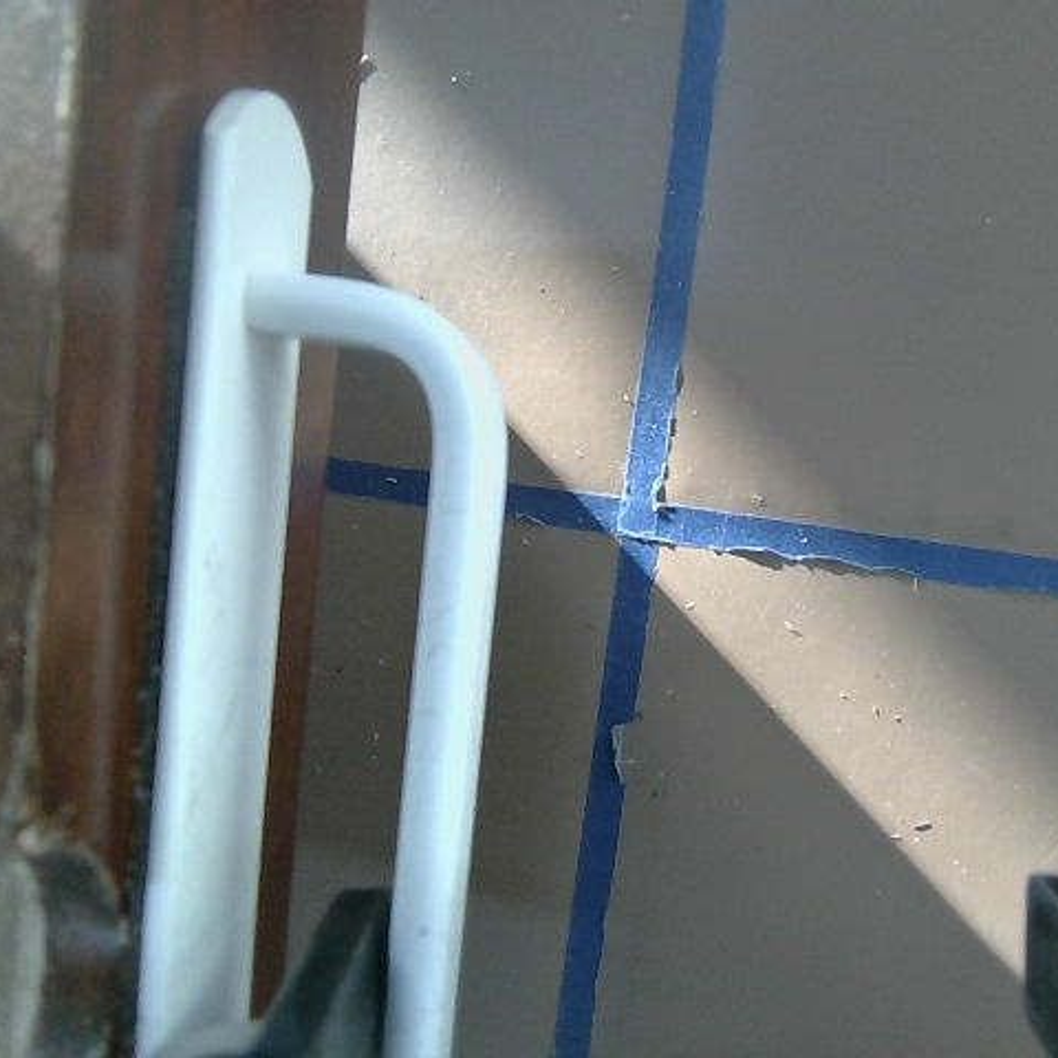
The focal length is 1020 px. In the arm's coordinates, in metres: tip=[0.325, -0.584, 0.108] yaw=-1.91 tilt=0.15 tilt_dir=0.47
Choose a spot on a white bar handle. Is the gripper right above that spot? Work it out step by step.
White bar handle: pixel (256, 303)
Going straight down, the gripper lands at: (727, 755)
Gap right in the image ≈ -0.047 m
Gap up in the image ≈ 0.084 m
Image right, in the arm's axes = (cos(yaw), sin(yaw)) = (cos(-1.91), sin(-1.91)) = (-0.333, -0.943)
Image up, in the arm's axes = (-sin(yaw), cos(yaw)) = (0.943, -0.333)
Move = gap right × image right + gap up × image up = -0.047 × (-0.333, -0.943) + 0.084 × (0.943, -0.333) = (0.095, 0.016) m
Target = tip + move = (0.325, -0.584) + (0.095, 0.016) = (0.420, -0.568) m
Length of the move = √(0.095² + 0.016²) = 0.096 m
Lined up (within 0.02 m)? 0.096 ≥ 0.02, so no
